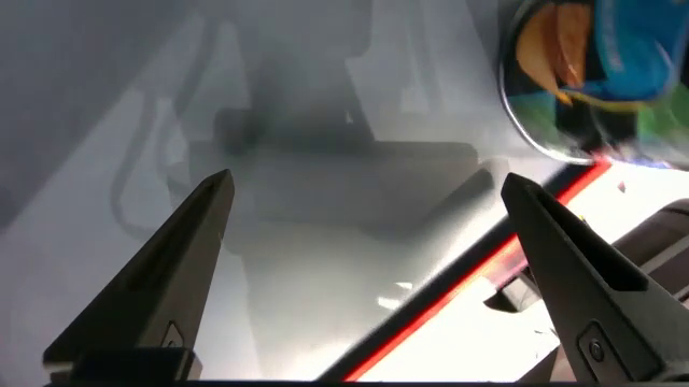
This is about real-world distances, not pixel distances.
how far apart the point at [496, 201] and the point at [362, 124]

6.3 centimetres

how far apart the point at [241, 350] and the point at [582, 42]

16.7 centimetres

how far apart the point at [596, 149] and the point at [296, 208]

10.5 centimetres

